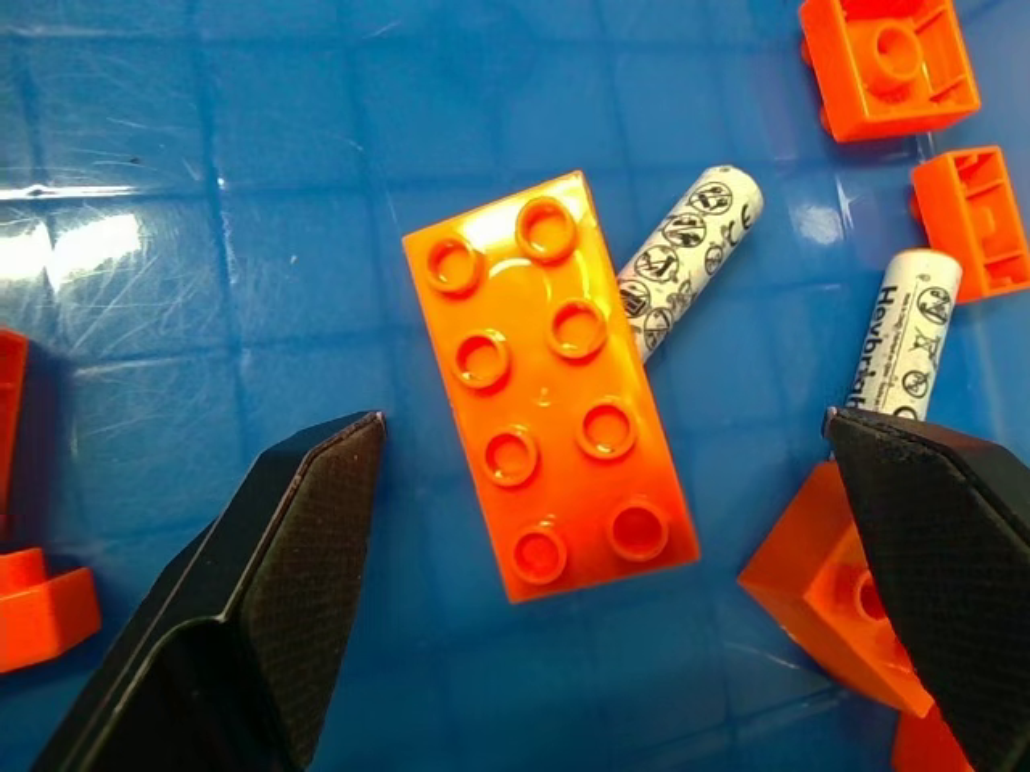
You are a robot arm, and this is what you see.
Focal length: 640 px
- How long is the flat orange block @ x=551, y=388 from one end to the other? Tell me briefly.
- From one end to the other, the flat orange block @ x=551, y=388 is roughly 6.1 cm.
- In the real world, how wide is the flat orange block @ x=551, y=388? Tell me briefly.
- A gripper closing on the flat orange block @ x=551, y=388 needs an opening of about 3.0 cm.
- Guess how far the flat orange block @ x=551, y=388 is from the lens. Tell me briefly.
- The z-distance from the camera to the flat orange block @ x=551, y=388 is 9.7 cm.
